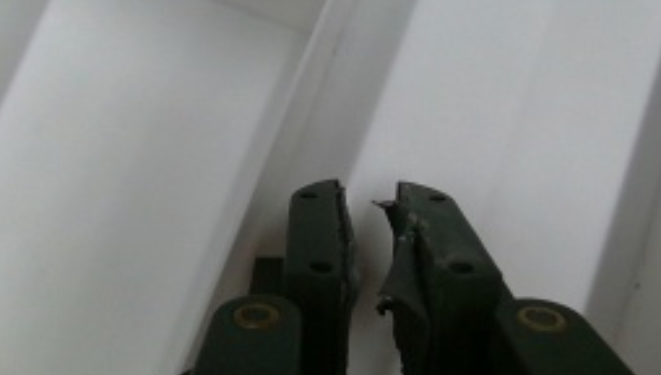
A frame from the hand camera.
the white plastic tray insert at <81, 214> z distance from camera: 0.150m
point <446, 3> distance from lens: 0.160m
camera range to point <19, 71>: 0.156m
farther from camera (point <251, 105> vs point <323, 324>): point <251, 105>
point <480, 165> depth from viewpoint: 0.152m
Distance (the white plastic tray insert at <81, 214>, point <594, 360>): 0.130m
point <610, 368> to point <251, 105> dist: 0.116m
